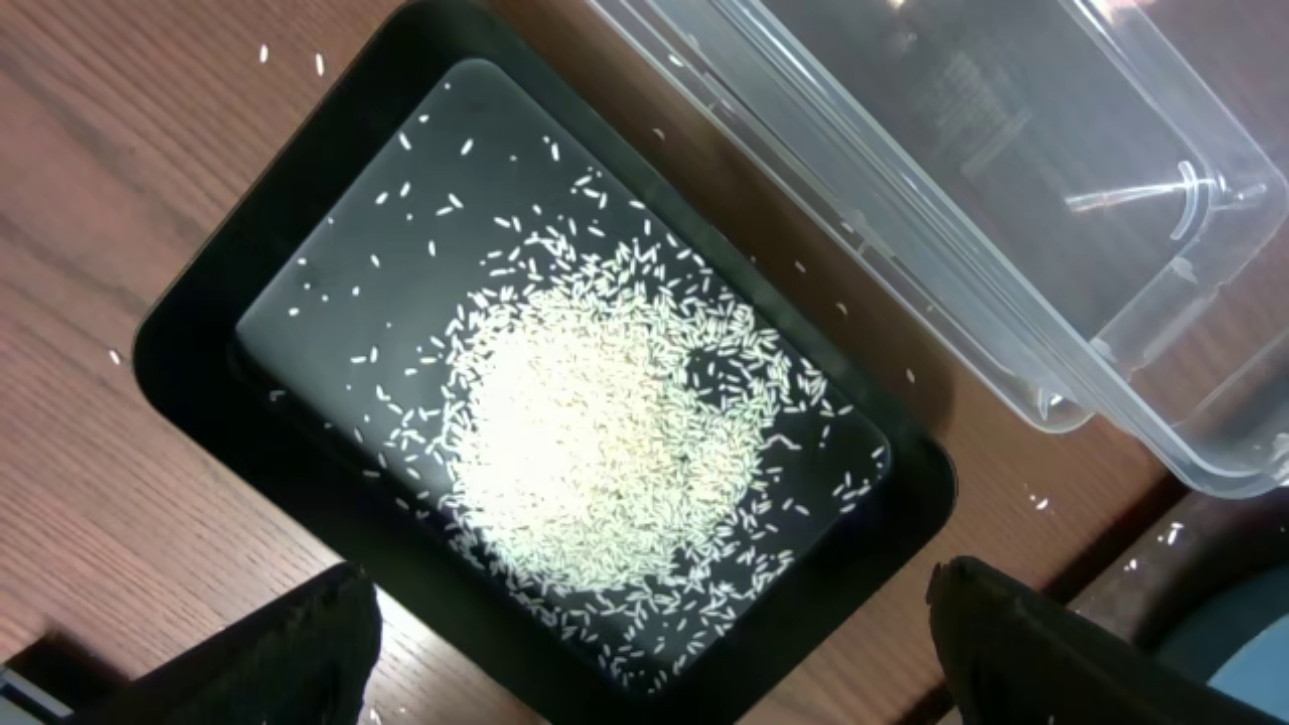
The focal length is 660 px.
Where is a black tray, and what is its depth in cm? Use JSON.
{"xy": [208, 371], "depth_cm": 26.1}
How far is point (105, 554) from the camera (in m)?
0.29
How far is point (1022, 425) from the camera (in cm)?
28.6
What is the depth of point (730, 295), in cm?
26.9
